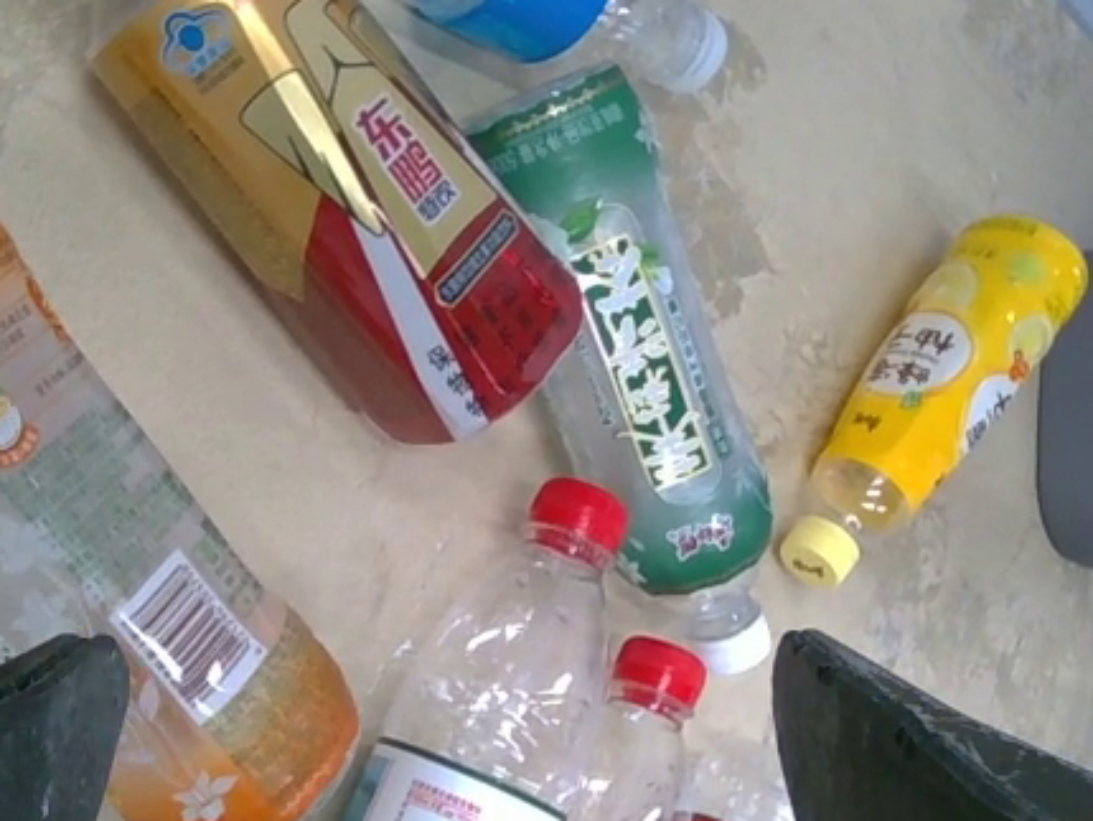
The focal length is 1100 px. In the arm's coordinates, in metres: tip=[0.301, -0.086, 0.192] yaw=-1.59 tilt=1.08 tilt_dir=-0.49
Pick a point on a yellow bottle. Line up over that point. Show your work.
Yellow bottle: pixel (995, 303)
Spot straight below the gripper: (21, 597)
Error right in the picture ≈ 0.409 m
Error up in the picture ≈ 0.126 m
Picture right, in the arm's axes = (cos(yaw), sin(yaw)) = (cos(-1.59), sin(-1.59)) = (-0.019, -1.000)
Picture up, in the arm's axes = (-sin(yaw), cos(yaw)) = (1.000, -0.019)
Move = error right × picture right + error up × picture up = 0.409 × (-0.019, -1.000) + 0.126 × (1.000, -0.019) = (0.118, -0.411) m
New position = tip + move = (0.301, -0.086) + (0.118, -0.411) = (0.419, -0.497) m
Distance to move = √(0.118² + (-0.411)²) = 0.428 m
Lined up already (within 0.02 m)? 0.428 ≥ 0.02, so no
